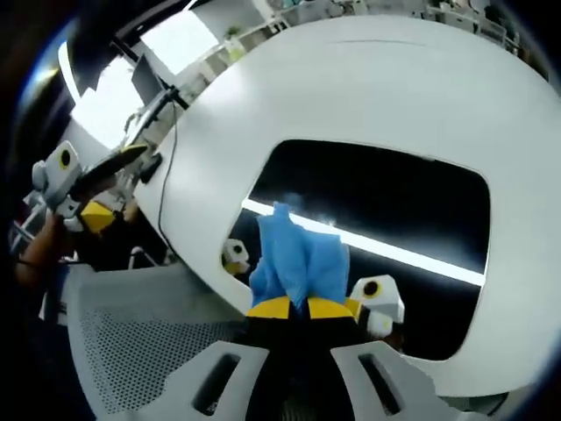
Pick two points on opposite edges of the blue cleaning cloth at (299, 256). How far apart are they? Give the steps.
Physical size: about 6.0 cm
Endpoints: (262, 254), (348, 259)
Size in the image = sqrt((348 - 262)^2 + (259 - 254)^2) = 86 px
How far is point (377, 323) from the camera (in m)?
0.101
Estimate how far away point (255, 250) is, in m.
0.165
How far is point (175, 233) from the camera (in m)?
0.238
